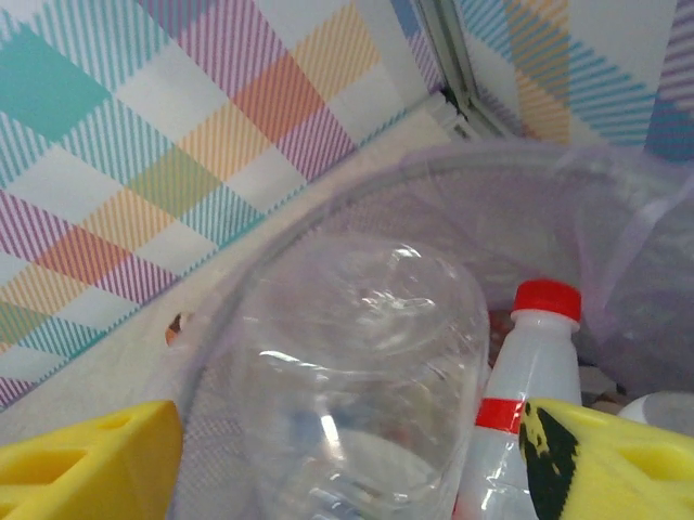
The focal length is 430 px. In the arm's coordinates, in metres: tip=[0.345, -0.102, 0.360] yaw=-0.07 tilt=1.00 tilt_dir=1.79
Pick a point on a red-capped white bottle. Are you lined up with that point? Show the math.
Red-capped white bottle: at (531, 368)
Where the gripper would land if it went straight down: (459, 451)
Offset right in the picture ≈ 0.037 m
Offset up in the picture ≈ 0.031 m
Picture right, in the arm's axes = (cos(yaw), sin(yaw)) = (cos(-0.07), sin(-0.07)) = (0.998, -0.070)
Picture up, in the arm's axes = (-sin(yaw), cos(yaw)) = (0.070, 0.998)
Move = offset right × picture right + offset up × picture up = 0.037 × (0.998, -0.070) + 0.031 × (0.070, 0.998) = (0.039, 0.028) m
Target = tip + move = (0.345, -0.102) + (0.039, 0.028) = (0.384, -0.074) m
Distance to move = √(0.039² + 0.028²) = 0.048 m
Lined up (within 0.02 m)? 0.048 ≥ 0.02, so no
